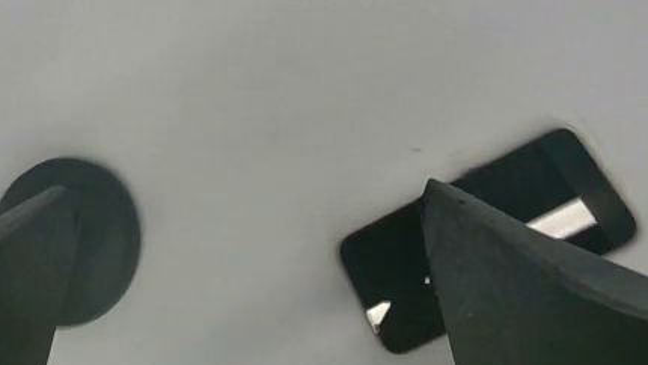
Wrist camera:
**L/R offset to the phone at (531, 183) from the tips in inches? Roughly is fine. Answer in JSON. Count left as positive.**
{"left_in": -6}

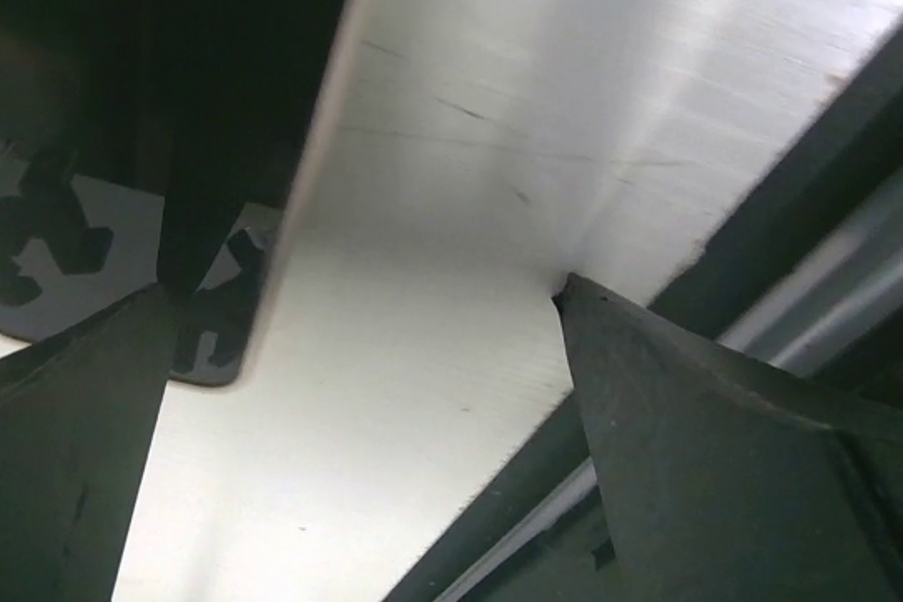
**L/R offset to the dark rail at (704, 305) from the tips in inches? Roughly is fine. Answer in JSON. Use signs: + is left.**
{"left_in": -3}

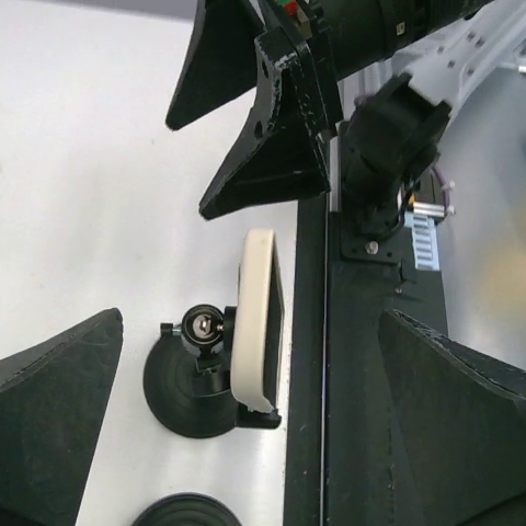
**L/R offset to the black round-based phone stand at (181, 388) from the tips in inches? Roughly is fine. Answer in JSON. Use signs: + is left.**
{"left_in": 3}

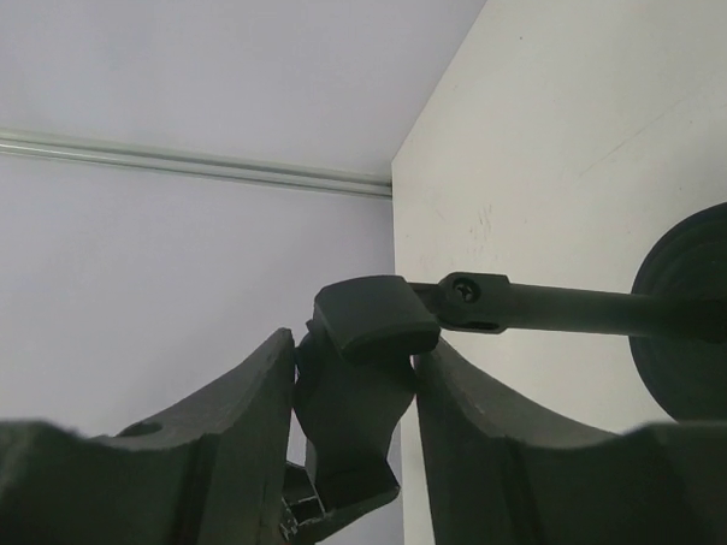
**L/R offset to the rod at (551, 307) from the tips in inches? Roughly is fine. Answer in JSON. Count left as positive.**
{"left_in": -3}

